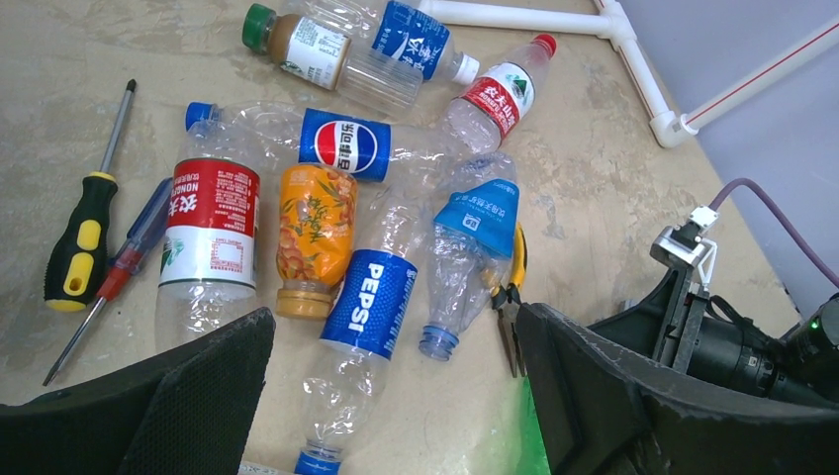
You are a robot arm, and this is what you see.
In the image, the sideways direction away from the blue-capped bottle near column 344, row 381 for the gripper is right.
For the white label near column 319, row 45 to end up where the blue-capped bottle near column 344, row 381 is, the camera-frame move is 3.8 cm to the right, 28.3 cm down and 7.6 cm back.
Sliding the Pocari Sweat bottle near column 389, row 25 over to the blue-capped bottle near column 344, row 381 would move it in the image in this vertical direction: down.
